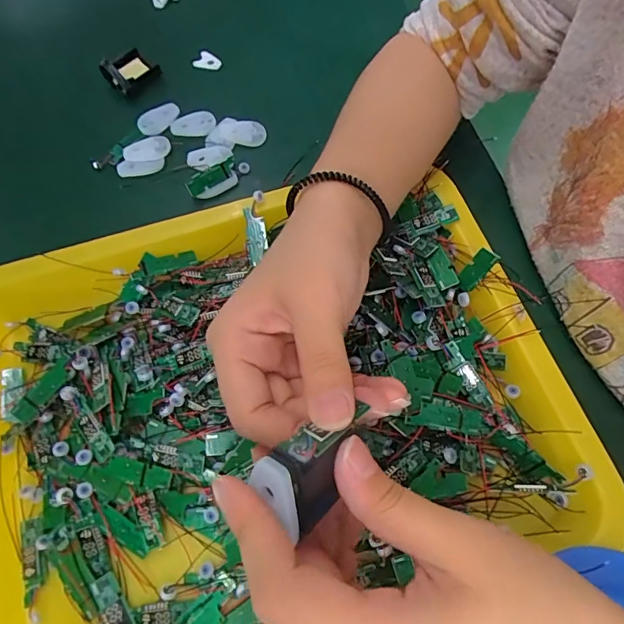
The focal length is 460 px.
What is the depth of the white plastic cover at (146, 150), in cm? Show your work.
Opposite edges: (123, 157), (170, 143)
True size ≈ 3.8 cm
Apparent size = √((170 − 123)² + (157 − 143)²) = 49 px
Depth = focal length × true size / apparent size = 460 × 3.8 / 49 = 35.7 cm
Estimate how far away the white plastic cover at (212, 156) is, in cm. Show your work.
Opposite edges: (187, 164), (229, 149)
True size ≈ 3.5 cm
Apparent size = √((229 − 187)² + (164 − 149)²) = 45 px
Depth = focal length × true size / apparent size = 460 × 3.5 / 45 = 35.8 cm
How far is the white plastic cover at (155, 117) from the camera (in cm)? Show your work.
Opposite edges: (138, 130), (179, 109)
True size ≈ 3.7 cm
Apparent size = √((179 − 138)² + (130 − 109)²) = 46 px
Depth = focal length × true size / apparent size = 460 × 3.7 / 46 = 37.0 cm
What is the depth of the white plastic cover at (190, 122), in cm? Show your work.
Opposite edges: (170, 126), (216, 122)
True size ≈ 3.7 cm
Apparent size = √((216 − 170)² + (126 − 122)²) = 46 px
Depth = focal length × true size / apparent size = 460 × 3.7 / 46 = 37.0 cm
